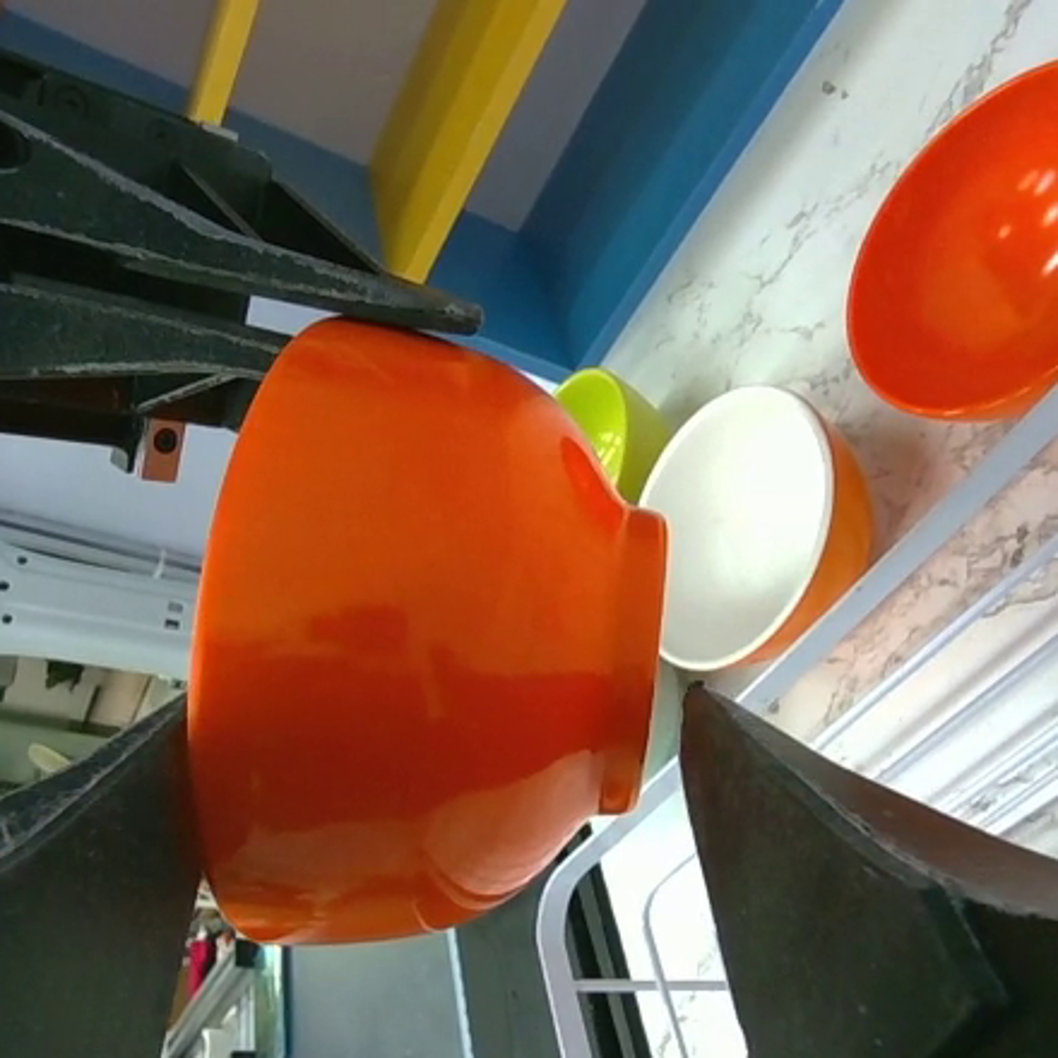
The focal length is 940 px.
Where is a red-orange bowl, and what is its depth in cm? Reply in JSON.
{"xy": [431, 587], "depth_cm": 12.5}
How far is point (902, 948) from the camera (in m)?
0.074
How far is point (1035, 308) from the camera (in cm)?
30.4
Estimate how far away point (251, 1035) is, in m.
0.900
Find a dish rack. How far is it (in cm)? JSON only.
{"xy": [1056, 708], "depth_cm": 29.6}
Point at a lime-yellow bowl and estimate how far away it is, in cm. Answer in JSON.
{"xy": [623, 426], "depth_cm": 45.7}
